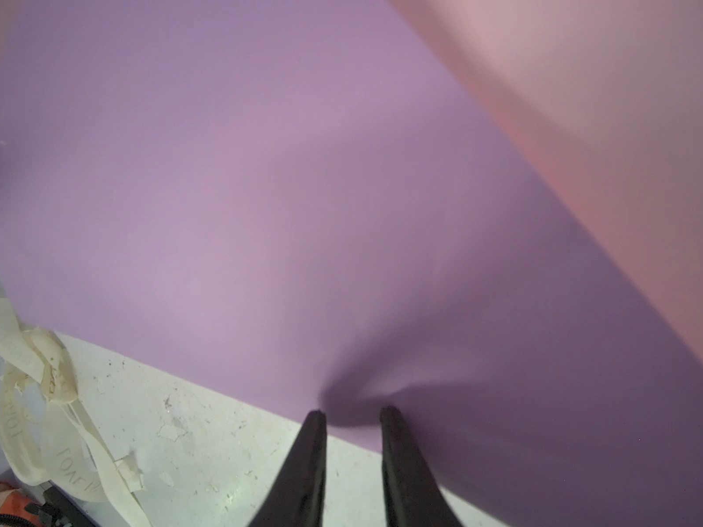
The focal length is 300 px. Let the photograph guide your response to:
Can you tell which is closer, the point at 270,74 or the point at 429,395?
the point at 270,74

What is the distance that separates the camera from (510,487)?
3.38 inches

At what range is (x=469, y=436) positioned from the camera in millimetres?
88

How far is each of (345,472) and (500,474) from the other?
5.9cm

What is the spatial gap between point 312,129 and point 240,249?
0.144 feet

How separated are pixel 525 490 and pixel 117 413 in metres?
0.262

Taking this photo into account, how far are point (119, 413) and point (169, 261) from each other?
175 mm

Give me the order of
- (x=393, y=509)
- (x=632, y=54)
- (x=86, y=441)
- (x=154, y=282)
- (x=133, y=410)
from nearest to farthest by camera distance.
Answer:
(x=632, y=54) < (x=393, y=509) < (x=154, y=282) < (x=133, y=410) < (x=86, y=441)

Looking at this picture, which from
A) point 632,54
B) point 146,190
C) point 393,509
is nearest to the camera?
point 632,54

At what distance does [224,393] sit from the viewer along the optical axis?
0.143m

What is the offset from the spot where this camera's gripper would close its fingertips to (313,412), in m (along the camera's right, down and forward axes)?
(-0.010, -0.006, -0.005)

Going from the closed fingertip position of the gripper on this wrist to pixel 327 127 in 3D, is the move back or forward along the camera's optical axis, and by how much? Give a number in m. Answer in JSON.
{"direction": "back", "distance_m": 0.029}

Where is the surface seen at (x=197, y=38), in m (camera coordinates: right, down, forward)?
(-0.042, -0.058, 0.079)

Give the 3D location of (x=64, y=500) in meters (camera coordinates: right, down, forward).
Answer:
(-0.334, 0.258, 0.350)

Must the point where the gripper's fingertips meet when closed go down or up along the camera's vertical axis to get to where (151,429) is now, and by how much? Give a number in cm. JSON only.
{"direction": "down", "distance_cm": 5.4}

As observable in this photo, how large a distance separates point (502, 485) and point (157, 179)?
0.142 meters

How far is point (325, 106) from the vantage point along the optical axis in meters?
0.065

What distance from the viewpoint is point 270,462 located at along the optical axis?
0.141 m

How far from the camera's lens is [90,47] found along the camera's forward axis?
0.342ft

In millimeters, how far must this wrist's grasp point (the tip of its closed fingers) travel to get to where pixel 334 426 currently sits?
21

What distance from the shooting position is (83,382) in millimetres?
240

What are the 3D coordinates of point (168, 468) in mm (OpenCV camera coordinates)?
(-121, 127, 199)

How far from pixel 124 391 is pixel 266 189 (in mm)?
209

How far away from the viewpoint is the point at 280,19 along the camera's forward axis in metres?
0.065

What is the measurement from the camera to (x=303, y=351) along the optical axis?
10.8 cm

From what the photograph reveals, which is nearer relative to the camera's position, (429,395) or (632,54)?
(632,54)

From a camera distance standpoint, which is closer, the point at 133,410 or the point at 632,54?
the point at 632,54
